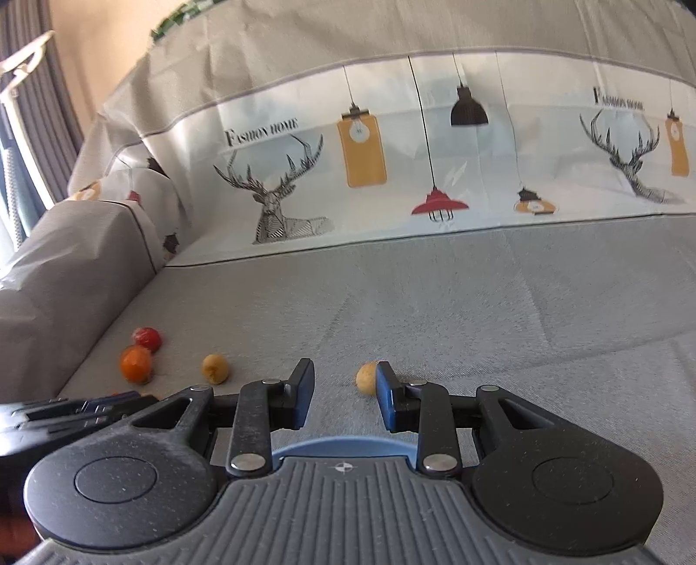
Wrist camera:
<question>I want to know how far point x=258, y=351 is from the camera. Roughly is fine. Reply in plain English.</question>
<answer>Close to 30 cm.</answer>
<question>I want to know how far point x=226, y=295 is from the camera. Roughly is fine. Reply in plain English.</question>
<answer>Close to 39 cm.</answer>
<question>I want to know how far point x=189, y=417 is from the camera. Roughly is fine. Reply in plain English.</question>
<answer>Close to 7 cm.</answer>
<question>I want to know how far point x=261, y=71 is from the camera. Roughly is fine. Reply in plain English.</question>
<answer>Close to 42 cm.</answer>
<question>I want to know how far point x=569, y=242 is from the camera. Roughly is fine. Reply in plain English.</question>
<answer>Close to 31 cm.</answer>
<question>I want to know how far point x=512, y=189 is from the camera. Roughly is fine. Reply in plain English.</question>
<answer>Close to 42 cm.</answer>
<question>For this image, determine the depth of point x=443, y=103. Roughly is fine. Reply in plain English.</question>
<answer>It's roughly 40 cm from the lens.</answer>
